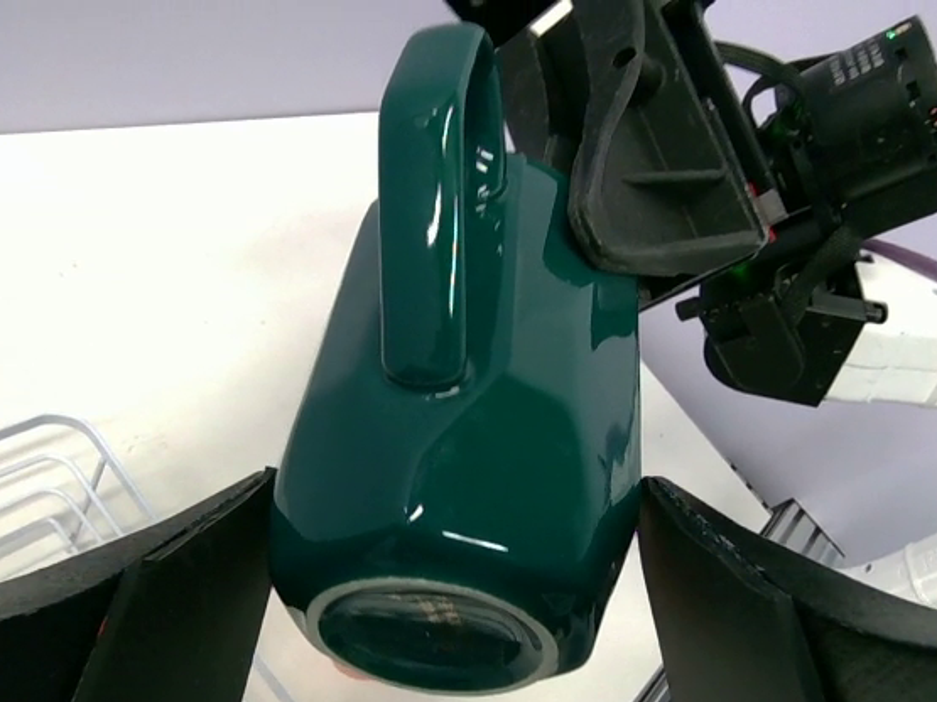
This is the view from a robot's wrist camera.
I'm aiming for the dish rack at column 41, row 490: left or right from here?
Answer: left
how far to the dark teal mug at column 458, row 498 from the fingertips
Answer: around 4.3 centimetres
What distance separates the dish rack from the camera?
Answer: around 41.7 centimetres
